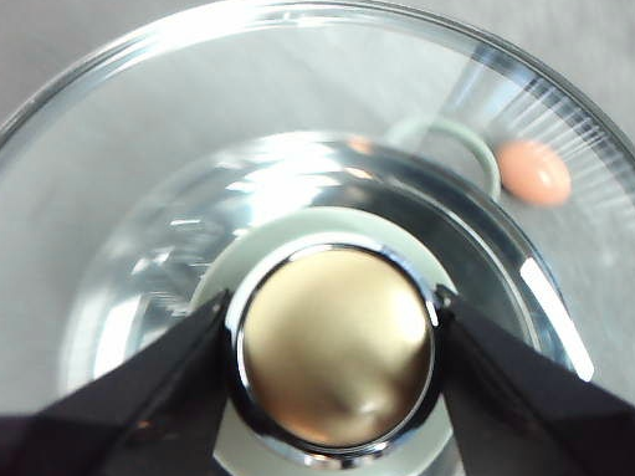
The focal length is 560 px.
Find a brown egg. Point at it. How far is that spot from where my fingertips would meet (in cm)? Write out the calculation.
Where the fingertips would meet: pixel (333, 306), depth ≈ 13.3 cm
Brown egg: pixel (536, 175), depth ≈ 45.3 cm
Ahead = object depth − fingertip depth = 45.3 − 13.3 = 32.0 cm
Right of the fingertips ≈ 16.2 cm
Down from the fingertips ≈ -4.0 cm
Total distance = √(ahead² + right² + down²) = √(32.0² + 16.2² + (-4.0)²) = 36.1 cm
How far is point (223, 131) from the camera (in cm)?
46.5
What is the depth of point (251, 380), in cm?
10.4
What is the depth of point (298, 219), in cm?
13.5
